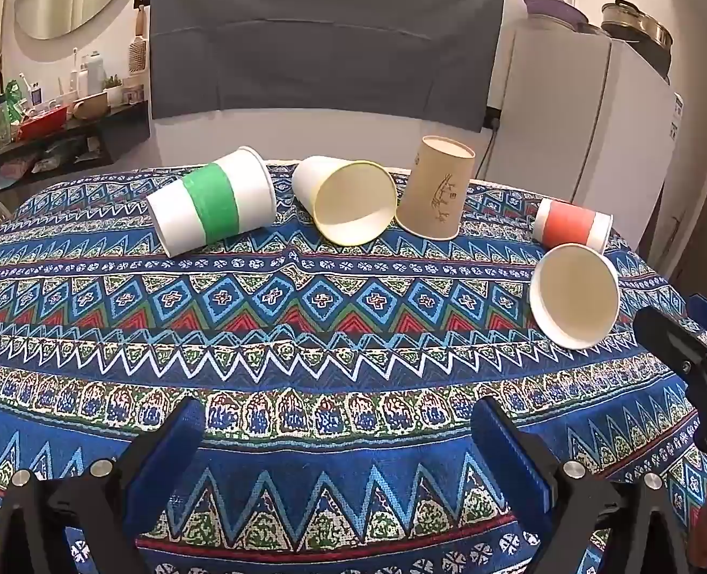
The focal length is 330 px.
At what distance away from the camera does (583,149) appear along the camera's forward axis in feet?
2.338

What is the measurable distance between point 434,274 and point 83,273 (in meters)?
0.292

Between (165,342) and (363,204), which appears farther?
(363,204)

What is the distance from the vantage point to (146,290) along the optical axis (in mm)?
200

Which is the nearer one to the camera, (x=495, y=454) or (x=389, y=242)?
(x=495, y=454)

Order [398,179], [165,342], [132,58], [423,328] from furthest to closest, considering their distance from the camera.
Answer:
[132,58] → [398,179] → [423,328] → [165,342]

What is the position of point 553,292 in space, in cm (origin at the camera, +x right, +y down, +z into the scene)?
(15.3, 0.2, 22.0)

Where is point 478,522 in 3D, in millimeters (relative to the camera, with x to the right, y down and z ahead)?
(58, 103, 112)

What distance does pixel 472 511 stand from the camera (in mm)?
116

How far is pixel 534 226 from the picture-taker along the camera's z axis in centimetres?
34.0

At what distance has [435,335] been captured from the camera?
0.206 metres

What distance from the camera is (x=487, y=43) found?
34.56 inches

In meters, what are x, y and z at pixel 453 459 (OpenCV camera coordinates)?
(0.049, 0.082, 0.138)

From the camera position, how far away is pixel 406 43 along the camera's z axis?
2.809 feet

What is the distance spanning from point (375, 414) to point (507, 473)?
85mm

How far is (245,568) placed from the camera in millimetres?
86

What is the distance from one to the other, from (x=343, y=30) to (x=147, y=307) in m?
1.025

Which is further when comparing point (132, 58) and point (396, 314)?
point (132, 58)

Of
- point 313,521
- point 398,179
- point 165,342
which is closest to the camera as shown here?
point 313,521

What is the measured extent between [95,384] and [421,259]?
0.844ft

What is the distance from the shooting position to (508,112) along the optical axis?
1.012 metres

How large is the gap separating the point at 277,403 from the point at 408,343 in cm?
8.7

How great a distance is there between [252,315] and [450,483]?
5.80 inches
